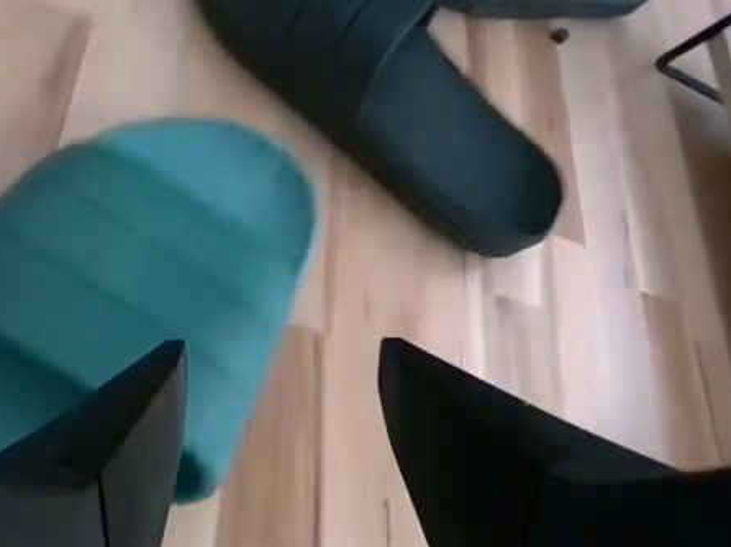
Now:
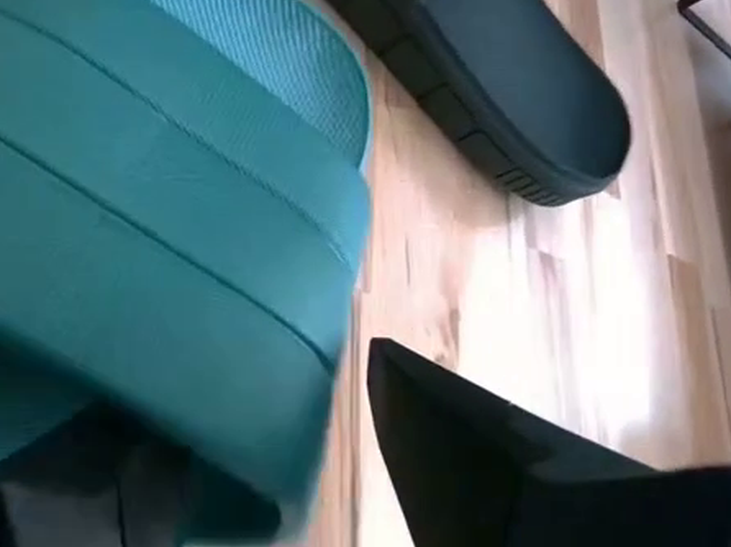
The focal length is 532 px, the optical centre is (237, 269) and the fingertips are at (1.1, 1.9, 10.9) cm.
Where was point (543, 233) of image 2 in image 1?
[500, 280]
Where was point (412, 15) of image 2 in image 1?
[359, 128]
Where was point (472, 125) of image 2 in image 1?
[418, 199]
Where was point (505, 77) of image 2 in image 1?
[443, 161]
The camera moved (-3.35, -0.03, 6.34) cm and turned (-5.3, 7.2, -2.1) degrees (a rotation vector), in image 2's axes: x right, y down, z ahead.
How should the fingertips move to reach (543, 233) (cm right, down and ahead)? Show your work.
Same point in image 1: (500, 280)
Lens distortion: small
With the camera's turn undone = (500, 280) rotated by (5.3, -7.2, 2.1) degrees = (422, 239)
Shift in x = 422 - 543 = -121 px
Pixels from centre = 422 - 237 = 185 px
Depth = (focal length * move right - pixels from centre * move ahead) / shift = (532 * (-3.35) - 185 * 6.34) / (-121) = (-1782.2 - 1172.9) / (-121) = -2955.1 / (-121) = 24.4 cm
Right of the camera ≈ 14.2 cm
Down from the camera ≈ -1.7 cm
From the fingertips = (right, down, depth) - fingertips = (14.2, -1.7, 24.4) - (1.1, 1.9, 10.9) = (13.1, -3.6, 13.5) cm
Between the fingers? no
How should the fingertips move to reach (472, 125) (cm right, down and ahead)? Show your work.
Same point in image 1: (418, 199)
Lens distortion: small
With the camera's turn undone = (418, 199) rotated by (5.3, -7.2, 2.1) degrees = (352, 157)
Shift in x = 352 - 472 = -120 px
Pixels from centre = 352 - 237 = 115 px
Depth = (focal length * move right - pixels from centre * move ahead) / shift = (532 * (-3.35) - 115 * 6.34) / (-120) = (-1782.2 - 729.1) / (-120) = -2511.3 / (-120) = 20.9 cm
Right of the camera = (x - centre x) * depth / focal length = (472 - 237) * 20.9 / 532 = 9.2 cm
Down from the camera = (y - centre y) * depth / focal length = (125 - 269) * 20.9 / 532 = -5.7 cm
From the fingertips = (right, down, depth) - fingertips = (9.2, -5.7, 20.9) - (1.1, 1.9, 10.9) = (8.1, -7.6, 10.0) cm
Between the fingers? no
